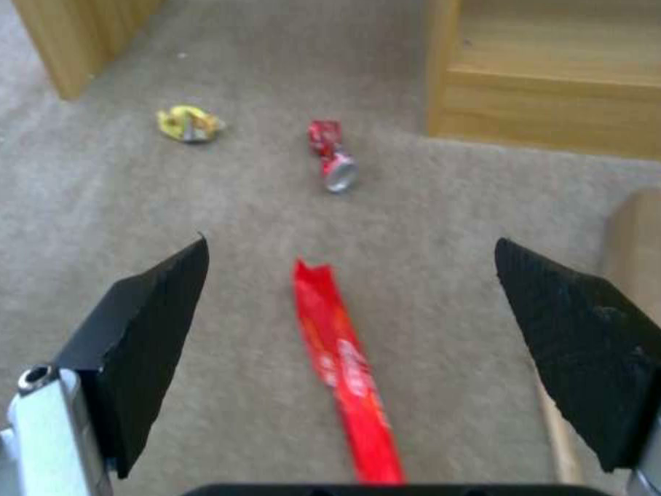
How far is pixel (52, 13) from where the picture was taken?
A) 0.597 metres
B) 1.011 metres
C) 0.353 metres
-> A)
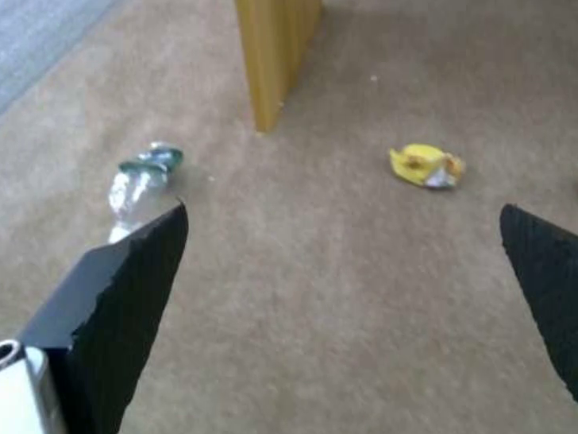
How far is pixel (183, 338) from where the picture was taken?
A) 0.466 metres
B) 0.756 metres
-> A)
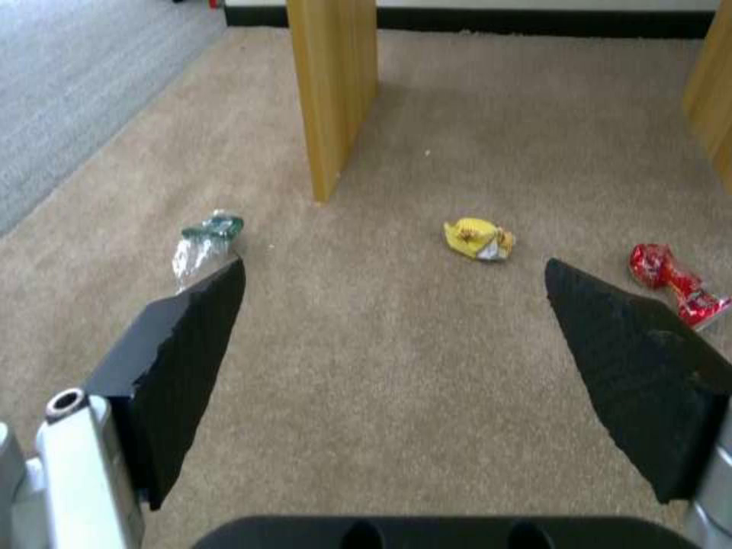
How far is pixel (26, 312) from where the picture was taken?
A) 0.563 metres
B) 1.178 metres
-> A)
